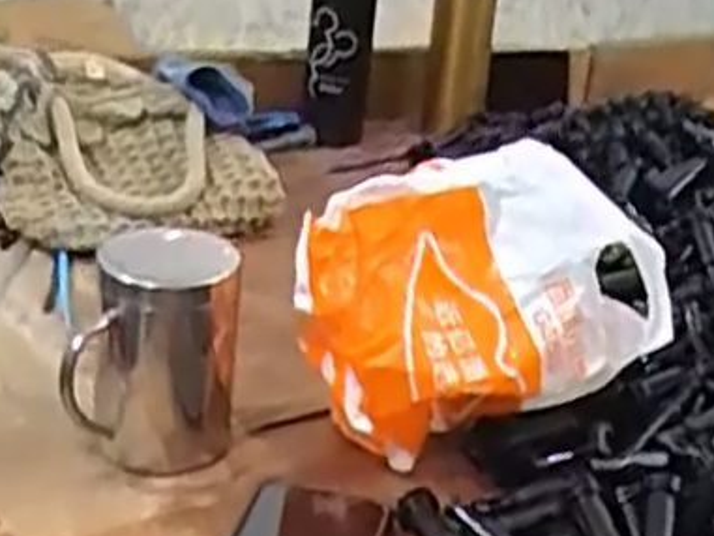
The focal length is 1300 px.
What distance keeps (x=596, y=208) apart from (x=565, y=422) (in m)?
0.133

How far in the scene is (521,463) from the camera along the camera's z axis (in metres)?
0.744

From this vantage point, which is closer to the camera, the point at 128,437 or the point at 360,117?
the point at 128,437

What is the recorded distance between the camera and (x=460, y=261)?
724 mm

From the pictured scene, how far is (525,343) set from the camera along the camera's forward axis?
0.702 m

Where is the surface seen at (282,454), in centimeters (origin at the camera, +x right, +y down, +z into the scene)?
(-4.4, 11.0, 77.6)

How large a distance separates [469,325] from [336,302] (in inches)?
3.09

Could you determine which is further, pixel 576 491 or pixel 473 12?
pixel 473 12

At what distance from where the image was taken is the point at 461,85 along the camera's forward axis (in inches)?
51.68

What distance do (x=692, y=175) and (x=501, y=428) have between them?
15.68 inches

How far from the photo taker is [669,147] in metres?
1.118

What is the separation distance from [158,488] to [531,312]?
0.225 metres

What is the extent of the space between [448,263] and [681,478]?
0.168m

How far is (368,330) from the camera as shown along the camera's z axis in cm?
69.3

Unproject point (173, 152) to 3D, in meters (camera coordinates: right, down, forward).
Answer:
(-0.156, -0.098, 1.103)

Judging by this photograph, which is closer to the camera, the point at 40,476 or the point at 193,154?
the point at 40,476

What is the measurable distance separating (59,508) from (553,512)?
261 millimetres

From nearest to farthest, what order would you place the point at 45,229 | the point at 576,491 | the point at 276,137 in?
the point at 576,491, the point at 45,229, the point at 276,137

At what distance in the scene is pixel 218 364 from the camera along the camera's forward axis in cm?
75.7

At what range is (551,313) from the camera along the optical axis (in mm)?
712

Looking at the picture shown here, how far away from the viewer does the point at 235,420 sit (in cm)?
78.7

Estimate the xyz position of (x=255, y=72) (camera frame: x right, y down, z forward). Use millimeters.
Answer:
(-93, -180, 1193)

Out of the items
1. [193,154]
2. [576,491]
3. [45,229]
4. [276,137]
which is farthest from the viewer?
[276,137]
